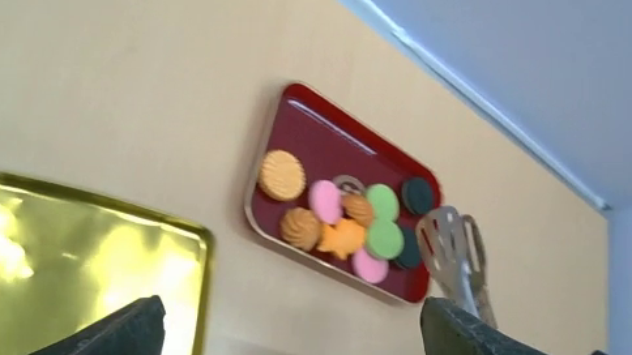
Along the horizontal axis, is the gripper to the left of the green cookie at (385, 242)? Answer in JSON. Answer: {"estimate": true}
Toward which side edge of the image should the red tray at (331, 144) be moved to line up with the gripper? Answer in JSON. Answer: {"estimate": "left"}
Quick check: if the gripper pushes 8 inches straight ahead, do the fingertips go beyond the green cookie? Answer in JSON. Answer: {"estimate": false}
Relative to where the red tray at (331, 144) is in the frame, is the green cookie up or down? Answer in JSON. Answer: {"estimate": "down"}
